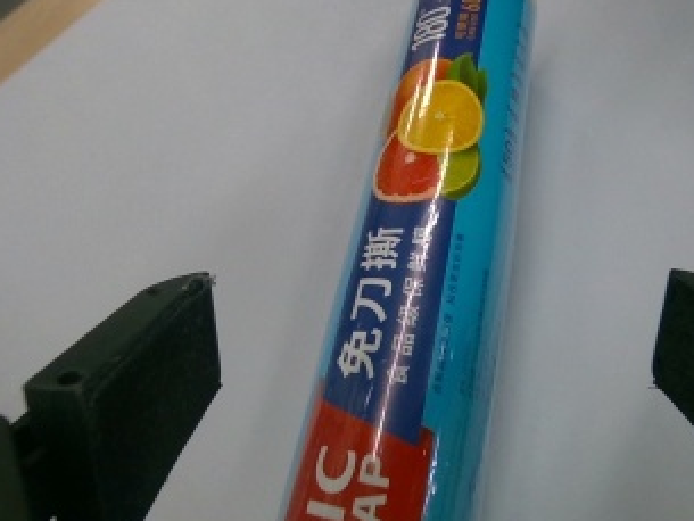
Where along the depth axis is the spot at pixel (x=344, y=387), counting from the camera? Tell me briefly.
The spot at pixel (x=344, y=387) sits 5.5 inches from the camera.
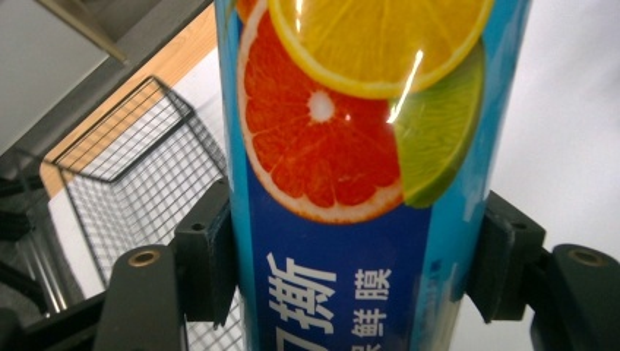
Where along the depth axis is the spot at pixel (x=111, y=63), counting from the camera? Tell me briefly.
The spot at pixel (x=111, y=63) sits 54.5 inches from the camera.
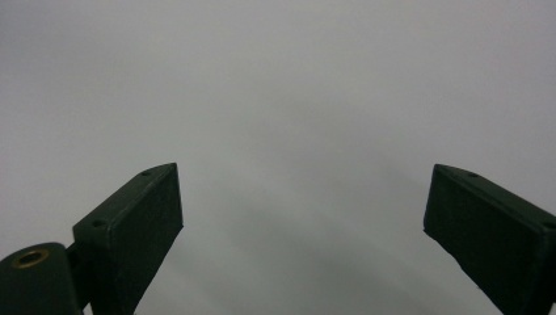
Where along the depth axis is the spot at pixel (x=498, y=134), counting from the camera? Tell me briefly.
The spot at pixel (x=498, y=134) sits 6.8 inches from the camera.
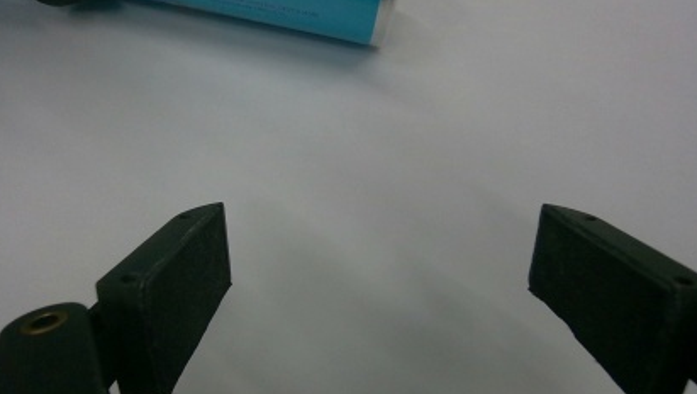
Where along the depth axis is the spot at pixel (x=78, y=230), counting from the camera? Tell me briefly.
The spot at pixel (x=78, y=230) sits 4.6 inches from the camera.
